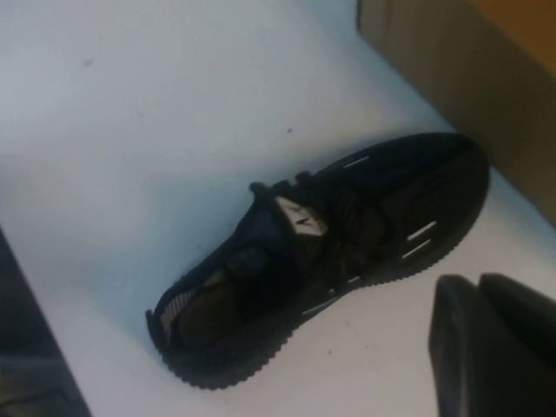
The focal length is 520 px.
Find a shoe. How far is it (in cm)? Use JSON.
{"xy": [369, 221], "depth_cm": 34.7}
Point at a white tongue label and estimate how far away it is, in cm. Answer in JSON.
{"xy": [306, 223], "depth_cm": 33.6}
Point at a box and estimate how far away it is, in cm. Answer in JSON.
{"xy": [479, 56], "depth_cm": 33.2}
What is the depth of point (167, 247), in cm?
40.4
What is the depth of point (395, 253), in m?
0.346
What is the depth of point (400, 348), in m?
0.364
